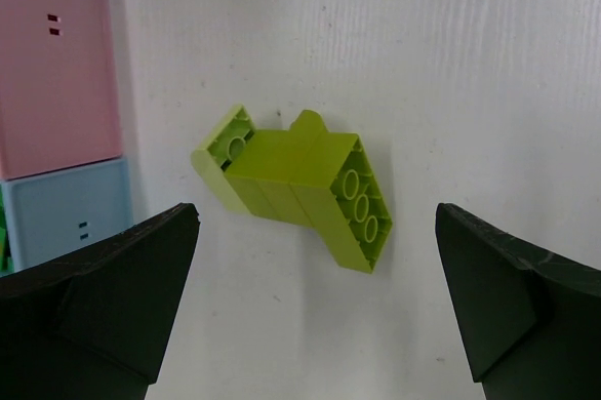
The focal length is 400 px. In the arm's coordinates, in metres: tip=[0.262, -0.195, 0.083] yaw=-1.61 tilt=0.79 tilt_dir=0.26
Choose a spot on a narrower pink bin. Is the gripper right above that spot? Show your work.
Narrower pink bin: at (57, 112)
Spot straight below the gripper: (323, 204)
Offset right in the image: about -0.148 m
Offset up in the image: about 0.037 m
Image right, in the arm's axes = (cos(yaw), sin(yaw)) = (cos(-1.61), sin(-1.61)) = (-0.039, -0.999)
Image up, in the arm's axes = (-sin(yaw), cos(yaw)) = (0.999, -0.039)
Move = offset right * image right + offset up * image up = -0.148 * (-0.039, -0.999) + 0.037 * (0.999, -0.039) = (0.043, 0.146) m
Target = tip + move = (0.262, -0.195) + (0.043, 0.146) = (0.305, -0.049) m
Length of the move = sqrt(0.043^2 + 0.146^2) = 0.152 m
Lined up (within 0.02 m)? 0.152 >= 0.02, so no
